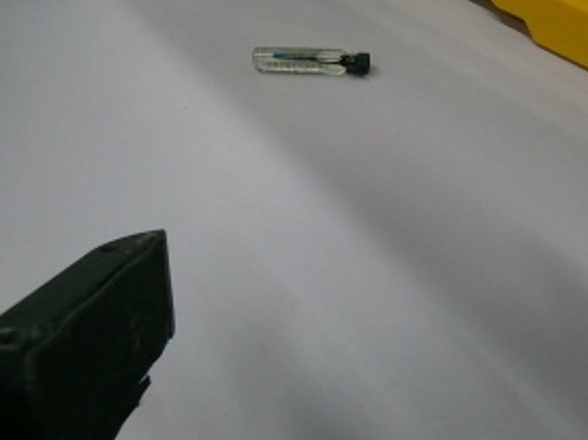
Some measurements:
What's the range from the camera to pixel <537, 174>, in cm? 15.5 centimeters
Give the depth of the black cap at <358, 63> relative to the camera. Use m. 0.197 meters
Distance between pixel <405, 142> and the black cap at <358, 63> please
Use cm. 4.6 centimeters
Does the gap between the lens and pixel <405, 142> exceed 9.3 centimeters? yes
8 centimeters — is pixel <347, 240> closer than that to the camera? no
